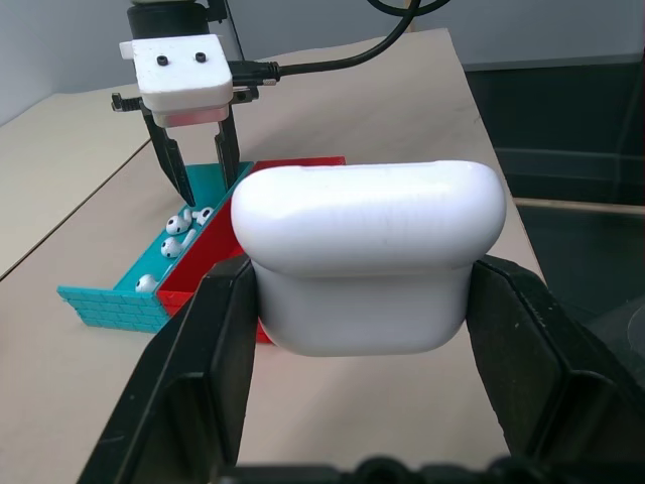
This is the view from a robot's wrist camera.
As seen in the photo, which lies farther from the camera: the surface at (479, 286) or the surface at (228, 179)?
The surface at (228, 179).
I'm trying to figure out if the surface at (274, 260) or the surface at (198, 256) is closer to the camera. Which?
The surface at (274, 260).
Measure the straight-line distance from the surface at (220, 364) to the surface at (274, 260).
Around 21 millimetres.
Range to the surface at (220, 364)?
Around 64 millimetres.
Range to the surface at (244, 195)?
Around 76 millimetres.
